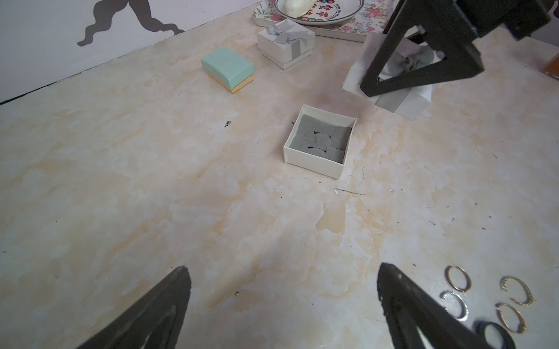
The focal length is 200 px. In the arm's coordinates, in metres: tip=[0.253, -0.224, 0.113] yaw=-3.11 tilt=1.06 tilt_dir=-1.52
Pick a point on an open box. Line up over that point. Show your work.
Open box: pixel (315, 165)
Spot straight below the gripper: (286, 291)
Offset right in the image ≈ 0.038 m
Offset up in the image ≈ 0.123 m
Image right, in the arm's axes = (cos(yaw), sin(yaw)) = (cos(-3.11), sin(-3.11)) = (-1.000, -0.032)
Image up, in the arm's axes = (-sin(yaw), cos(yaw)) = (0.032, -1.000)
Move = offset right × image right + offset up × image up = 0.038 × (-1.000, -0.032) + 0.123 × (0.032, -1.000) = (-0.034, -0.124) m
Goal = tip + move = (0.253, -0.224) + (-0.034, -0.124) = (0.219, -0.348) m
Length of the move = √((-0.034)² + (-0.124)²) = 0.129 m
Lined up to begin with (within 0.02 m)? 0.129 ≥ 0.02, so no
